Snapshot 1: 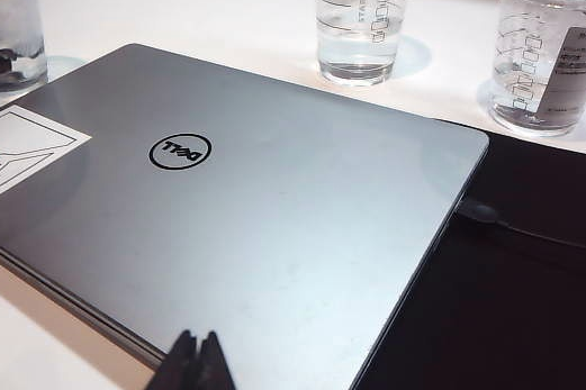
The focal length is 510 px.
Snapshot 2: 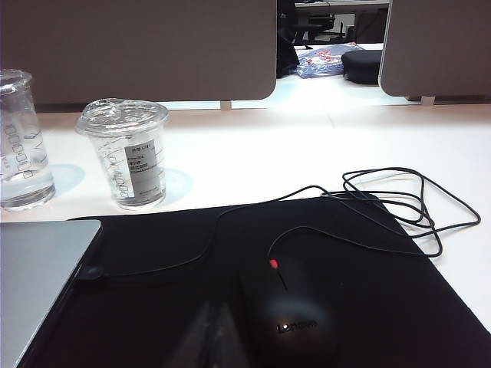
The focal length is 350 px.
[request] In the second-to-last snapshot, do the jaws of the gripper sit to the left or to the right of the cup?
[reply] Left.
